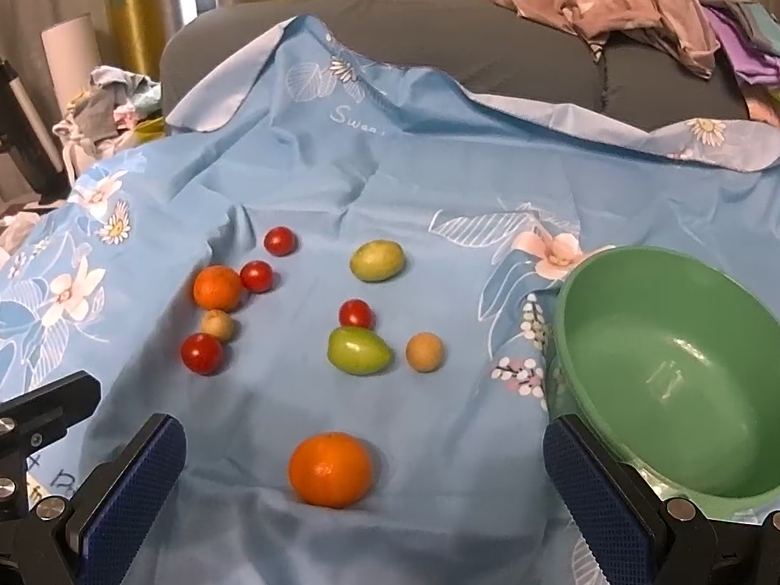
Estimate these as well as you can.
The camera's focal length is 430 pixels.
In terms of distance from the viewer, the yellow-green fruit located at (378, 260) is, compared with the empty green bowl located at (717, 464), farther.
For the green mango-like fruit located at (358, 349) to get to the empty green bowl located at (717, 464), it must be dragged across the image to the right.
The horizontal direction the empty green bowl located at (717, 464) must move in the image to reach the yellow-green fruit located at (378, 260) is left.
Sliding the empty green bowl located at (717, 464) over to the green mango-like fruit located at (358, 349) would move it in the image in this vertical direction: up.
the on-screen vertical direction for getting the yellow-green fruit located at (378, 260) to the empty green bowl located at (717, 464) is down
